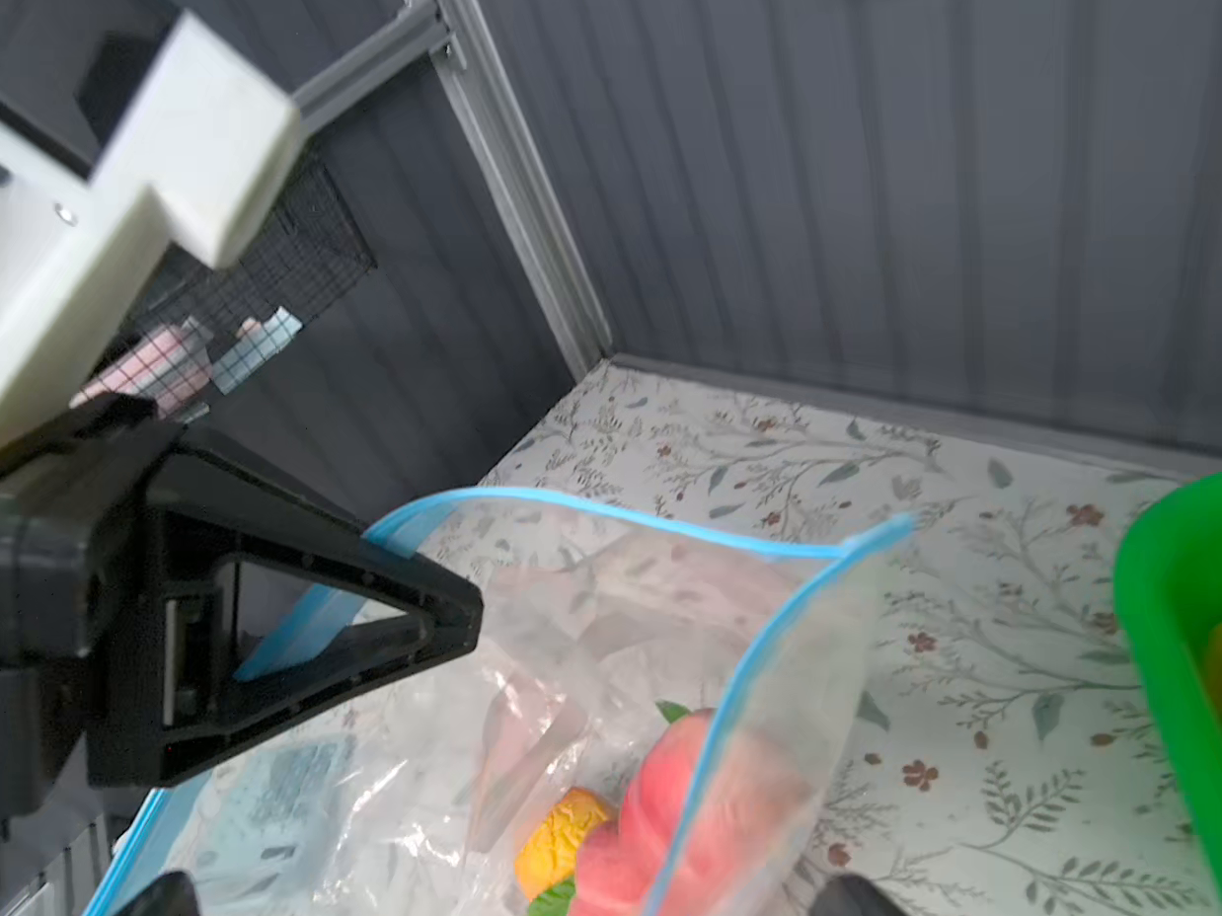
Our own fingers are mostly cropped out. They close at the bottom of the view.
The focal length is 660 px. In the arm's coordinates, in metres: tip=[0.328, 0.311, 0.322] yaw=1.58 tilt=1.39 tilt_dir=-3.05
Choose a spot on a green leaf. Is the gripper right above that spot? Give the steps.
Green leaf: at (1048, 701)
Where the gripper would land: below the image
Offset right in the image ~ 0.181 m
Offset up in the image ~ 0.187 m
Image right, in the arm's axes = (cos(yaw), sin(yaw)) = (cos(1.58), sin(1.58)) = (-0.009, 1.000)
Image up, in the arm's axes = (-sin(yaw), cos(yaw)) = (-1.000, -0.009)
Move = offset right * image right + offset up * image up = 0.181 * (-0.009, 1.000) + 0.187 * (-1.000, -0.009) = (-0.189, 0.179) m
New position = tip + move = (0.328, 0.311) + (-0.189, 0.179) = (0.139, 0.490) m
Length of the move = sqrt((-0.189)**2 + 0.179**2) = 0.260 m
Lined up (within 0.02 m)? 0.260 >= 0.02, so no
